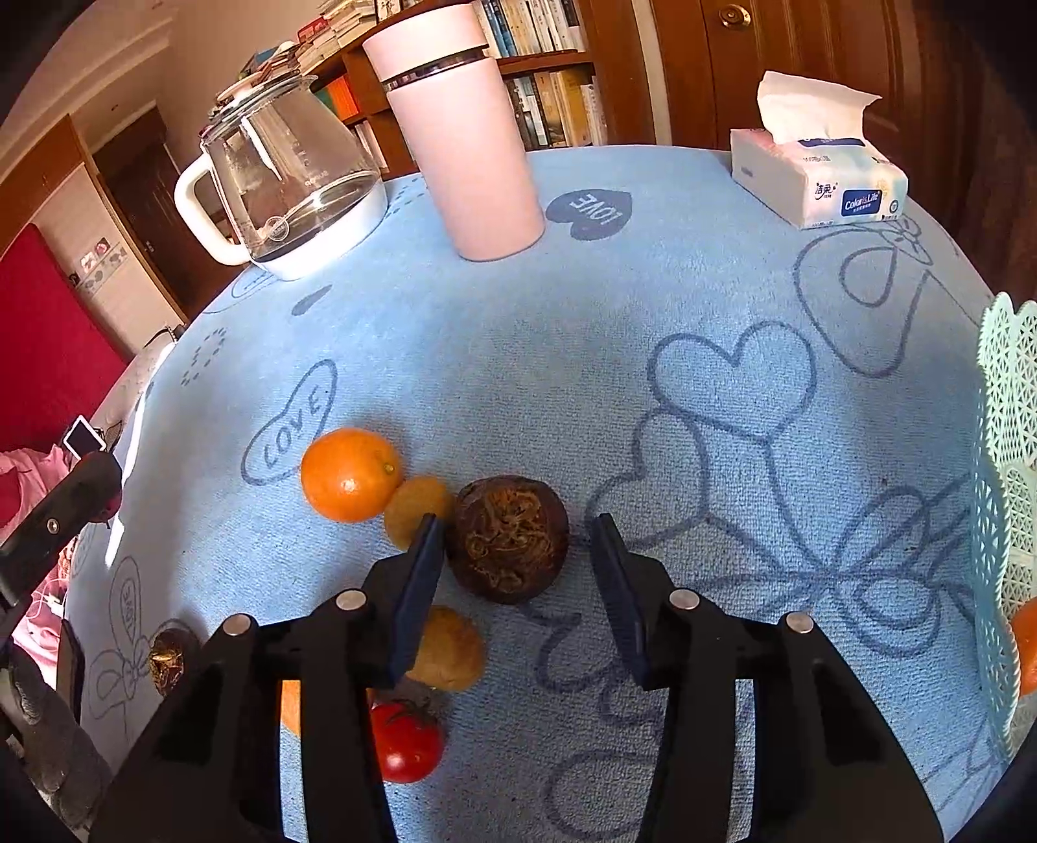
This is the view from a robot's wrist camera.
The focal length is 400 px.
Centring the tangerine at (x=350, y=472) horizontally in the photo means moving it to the right.
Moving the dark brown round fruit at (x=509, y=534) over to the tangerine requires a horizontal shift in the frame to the left.
